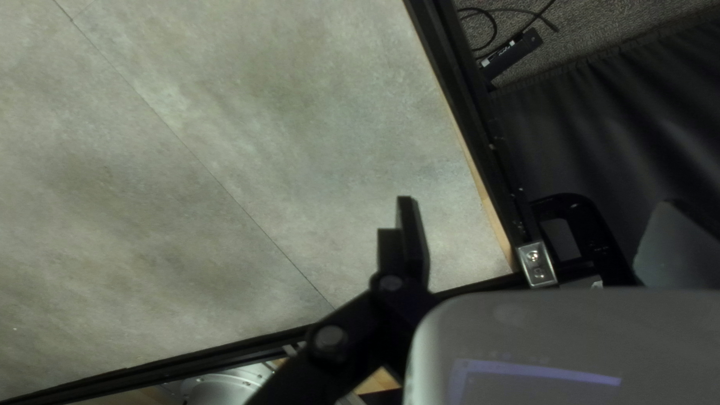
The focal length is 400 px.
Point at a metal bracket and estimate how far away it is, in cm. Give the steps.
Position in the image: (538, 270)
Endpoints: (523, 270), (550, 260)
Size in pixels = sqrt((550 - 523)^2 + (270 - 260)^2) = 29 px
Real size ≈ 2.0 cm
Distance from the camera = focal length * real size / size in pixels = 400 * 2.0 / 29 = 27.6 cm
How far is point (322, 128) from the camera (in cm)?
24.9
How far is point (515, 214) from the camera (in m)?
0.276
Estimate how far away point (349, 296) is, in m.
0.354
